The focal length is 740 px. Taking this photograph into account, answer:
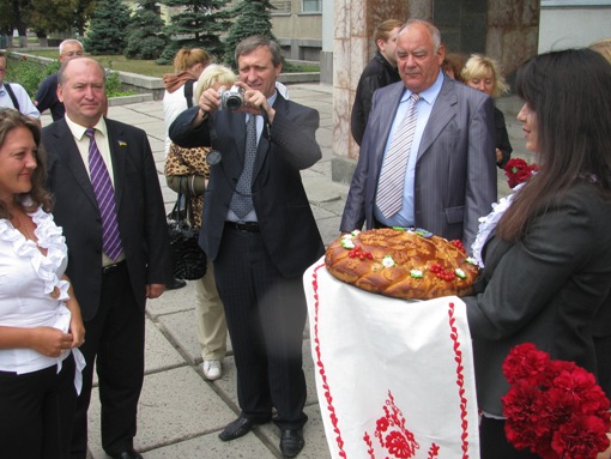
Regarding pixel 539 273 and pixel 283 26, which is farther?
pixel 283 26

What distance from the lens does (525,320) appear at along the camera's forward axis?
2.17 m

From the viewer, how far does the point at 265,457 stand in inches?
152

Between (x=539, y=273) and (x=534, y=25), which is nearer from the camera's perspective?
(x=539, y=273)

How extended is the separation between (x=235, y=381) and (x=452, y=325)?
2.76 metres

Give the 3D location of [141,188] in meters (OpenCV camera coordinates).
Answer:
(-0.80, -0.20, 3.61)

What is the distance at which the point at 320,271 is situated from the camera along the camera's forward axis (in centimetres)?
255

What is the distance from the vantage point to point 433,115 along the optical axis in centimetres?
366

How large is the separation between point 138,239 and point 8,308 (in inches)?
38.5

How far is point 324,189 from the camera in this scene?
912 cm

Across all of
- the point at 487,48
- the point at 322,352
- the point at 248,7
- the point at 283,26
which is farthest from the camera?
the point at 283,26

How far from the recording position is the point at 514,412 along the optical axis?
1.68m

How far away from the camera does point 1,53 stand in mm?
6818

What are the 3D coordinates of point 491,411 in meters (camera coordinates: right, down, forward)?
(0.58, 0.57, 2.29)

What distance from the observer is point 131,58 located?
88.1 ft

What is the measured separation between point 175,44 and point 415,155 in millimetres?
20945

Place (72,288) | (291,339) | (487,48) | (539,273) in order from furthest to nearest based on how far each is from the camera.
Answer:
(487,48) → (291,339) → (72,288) → (539,273)

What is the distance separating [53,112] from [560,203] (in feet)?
20.5

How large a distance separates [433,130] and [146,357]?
2650 millimetres

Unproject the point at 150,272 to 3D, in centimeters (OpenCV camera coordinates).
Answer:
(-77, 22, 367)

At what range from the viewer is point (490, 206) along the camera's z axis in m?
3.55

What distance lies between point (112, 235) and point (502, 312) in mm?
1999
